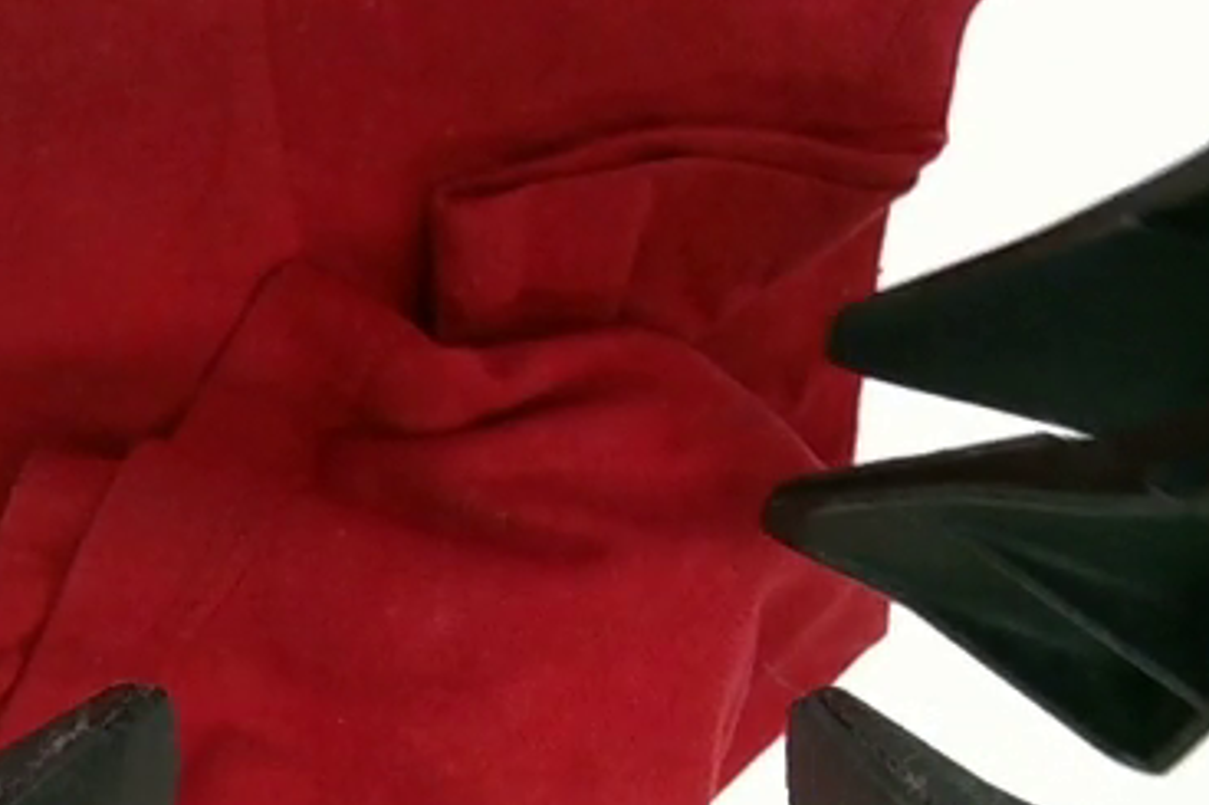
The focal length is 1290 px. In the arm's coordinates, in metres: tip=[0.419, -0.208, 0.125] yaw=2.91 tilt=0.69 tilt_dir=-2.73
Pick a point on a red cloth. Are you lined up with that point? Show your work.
Red cloth: at (241, 228)
Where the gripper would land if lowered vertically: (195, 436)
Offset right in the image ≈ 0.015 m
Offset up in the image ≈ 0.032 m
Image right, in the arm's axes = (cos(yaw), sin(yaw)) = (cos(2.91), sin(2.91)) = (-0.973, 0.230)
Image up, in the arm's axes = (-sin(yaw), cos(yaw)) = (-0.230, -0.973)
Move = offset right × image right + offset up × image up = 0.015 × (-0.973, 0.230) + 0.032 × (-0.230, -0.973) = (-0.022, -0.028) m
New position = tip + move = (0.419, -0.208) + (-0.022, -0.028) = (0.397, -0.236) m
Length of the move = √((-0.022)² + (-0.028)²) = 0.036 m
Lined up (within 0.02 m)? 0.036 ≥ 0.02, so no
